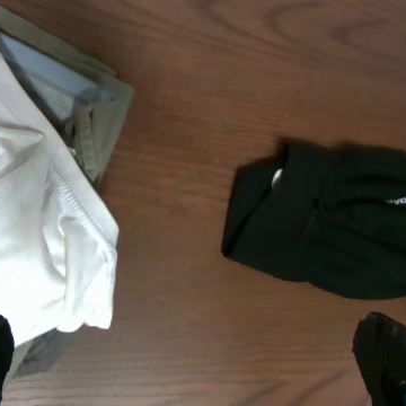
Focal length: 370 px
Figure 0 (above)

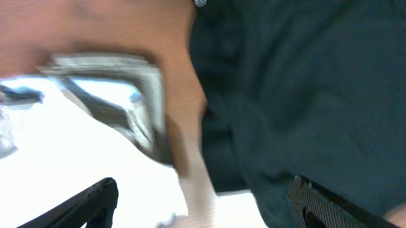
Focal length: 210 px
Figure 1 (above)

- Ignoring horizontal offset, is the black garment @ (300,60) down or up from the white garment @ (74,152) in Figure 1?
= up
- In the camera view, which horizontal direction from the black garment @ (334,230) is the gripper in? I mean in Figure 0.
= left
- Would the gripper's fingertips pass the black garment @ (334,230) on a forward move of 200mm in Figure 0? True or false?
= false
